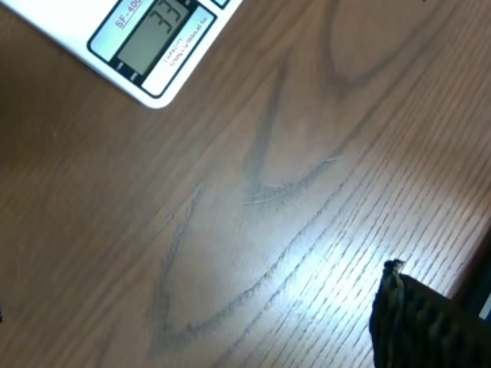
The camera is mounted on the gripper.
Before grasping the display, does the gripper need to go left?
Yes
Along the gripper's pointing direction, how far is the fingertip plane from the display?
About 214 mm
